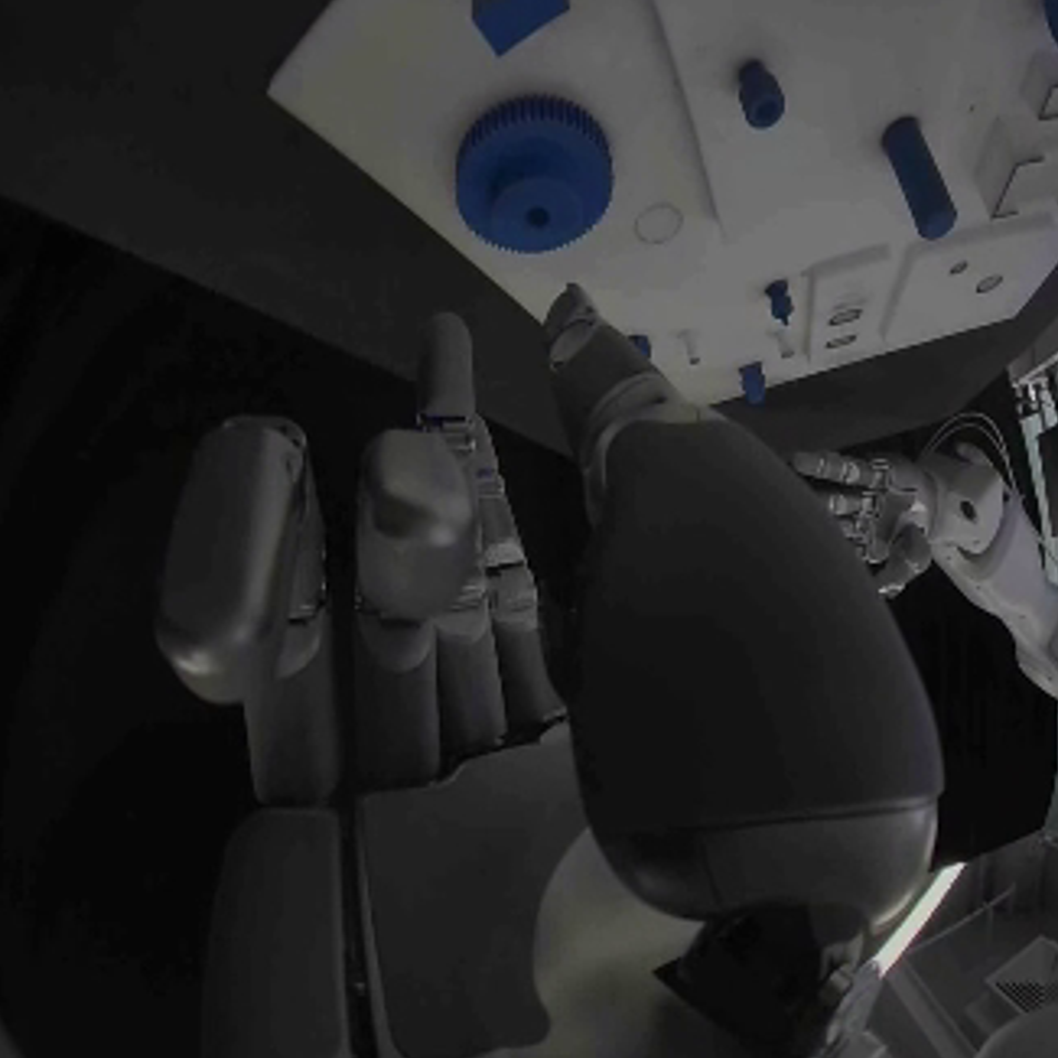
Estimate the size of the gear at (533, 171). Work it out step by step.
True size ≈ 5.0 cm
Edges: (533, 96), (533, 252)
Apparent size = 252 - 96 = 156 px
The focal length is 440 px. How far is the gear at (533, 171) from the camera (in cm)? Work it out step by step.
Depth = focal length * true size / apparent size = 440 * 5.0 / 156 = 14.1 cm
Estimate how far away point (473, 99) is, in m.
0.13
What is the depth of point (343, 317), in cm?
22.5
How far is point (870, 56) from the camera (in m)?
0.10
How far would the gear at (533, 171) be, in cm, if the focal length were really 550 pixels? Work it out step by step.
Depth = focal length * true size / apparent size = 550 * 5.0 / 156 = 17.6 cm
